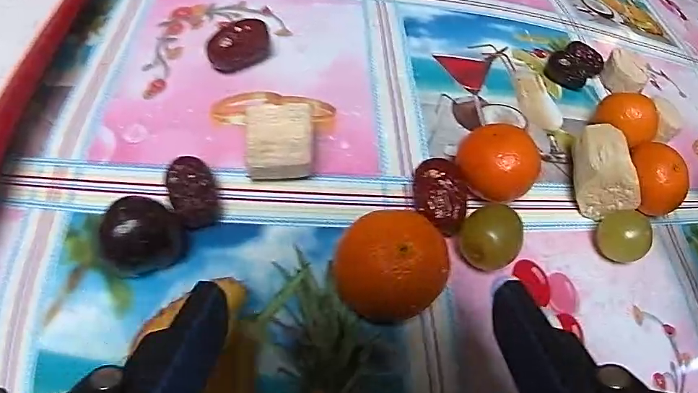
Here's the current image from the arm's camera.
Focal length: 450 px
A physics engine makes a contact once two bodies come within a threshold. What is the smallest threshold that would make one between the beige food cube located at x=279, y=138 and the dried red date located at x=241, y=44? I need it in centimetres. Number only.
4.7
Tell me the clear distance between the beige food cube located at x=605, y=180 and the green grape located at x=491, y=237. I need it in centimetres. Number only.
4.8
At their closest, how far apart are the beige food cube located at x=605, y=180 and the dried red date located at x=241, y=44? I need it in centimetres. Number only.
15.0
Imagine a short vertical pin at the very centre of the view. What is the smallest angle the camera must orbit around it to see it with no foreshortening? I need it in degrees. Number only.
57
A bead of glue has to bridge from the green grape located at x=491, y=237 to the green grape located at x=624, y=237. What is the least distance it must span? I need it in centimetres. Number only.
4.8
